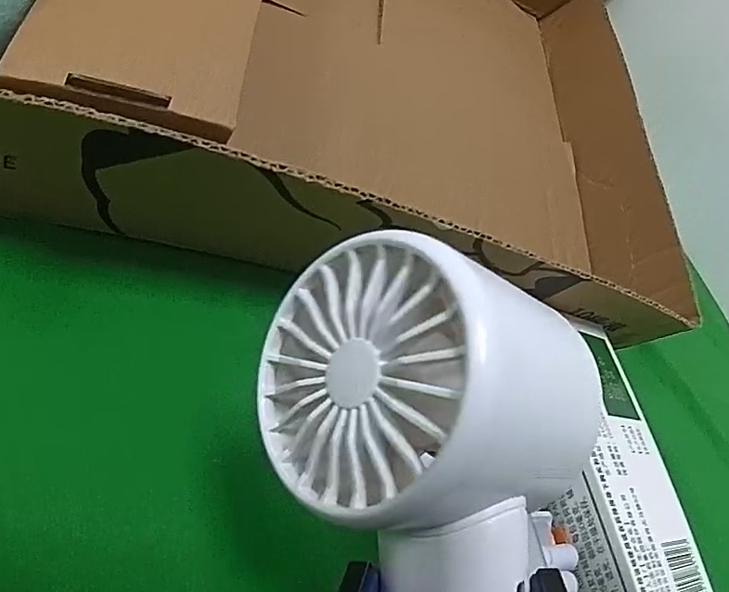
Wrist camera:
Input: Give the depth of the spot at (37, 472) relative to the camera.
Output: 139 mm
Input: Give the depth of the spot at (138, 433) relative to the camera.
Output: 163 mm
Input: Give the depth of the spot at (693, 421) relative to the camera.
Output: 376 mm
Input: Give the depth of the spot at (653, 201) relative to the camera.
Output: 344 mm
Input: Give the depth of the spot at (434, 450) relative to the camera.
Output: 90 mm
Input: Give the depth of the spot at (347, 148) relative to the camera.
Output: 287 mm
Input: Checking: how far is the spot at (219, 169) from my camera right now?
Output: 168 mm
